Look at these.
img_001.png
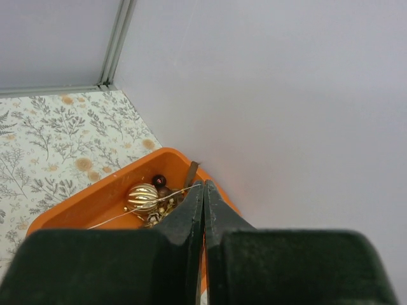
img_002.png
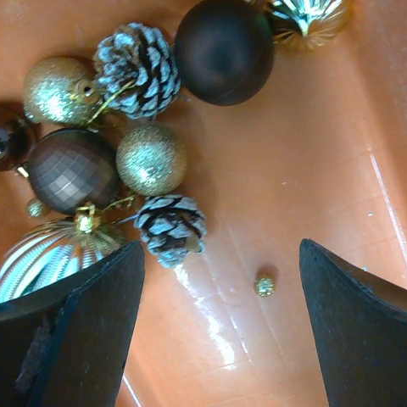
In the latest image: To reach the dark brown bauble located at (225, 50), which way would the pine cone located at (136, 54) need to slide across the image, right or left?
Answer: Right
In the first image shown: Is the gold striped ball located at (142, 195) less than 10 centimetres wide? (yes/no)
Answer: Yes
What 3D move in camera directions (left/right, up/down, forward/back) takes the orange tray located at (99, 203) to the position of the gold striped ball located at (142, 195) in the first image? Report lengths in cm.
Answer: Right by 7.8 centimetres, then up by 0.9 centimetres, then forward by 4.1 centimetres
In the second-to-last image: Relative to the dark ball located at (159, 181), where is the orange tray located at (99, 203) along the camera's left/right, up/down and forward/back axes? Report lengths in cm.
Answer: Left by 9.8 centimetres, then down by 3.1 centimetres, then back by 13.4 centimetres
